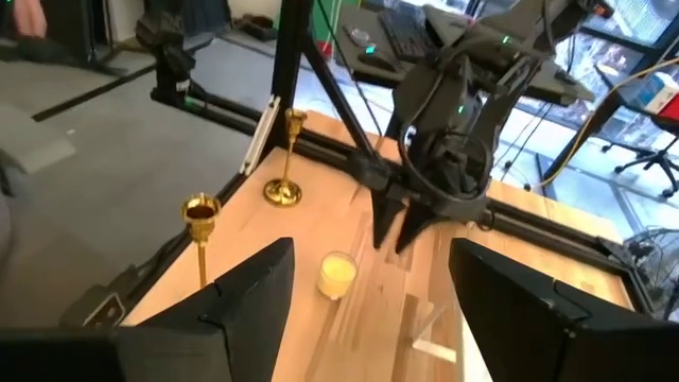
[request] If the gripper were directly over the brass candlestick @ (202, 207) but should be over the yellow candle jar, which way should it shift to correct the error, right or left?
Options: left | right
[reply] right
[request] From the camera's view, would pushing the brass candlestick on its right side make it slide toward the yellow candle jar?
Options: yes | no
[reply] no
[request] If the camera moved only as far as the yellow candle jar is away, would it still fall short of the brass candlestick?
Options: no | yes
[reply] no
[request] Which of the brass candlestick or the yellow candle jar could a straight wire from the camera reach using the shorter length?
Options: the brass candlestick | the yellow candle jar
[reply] the brass candlestick
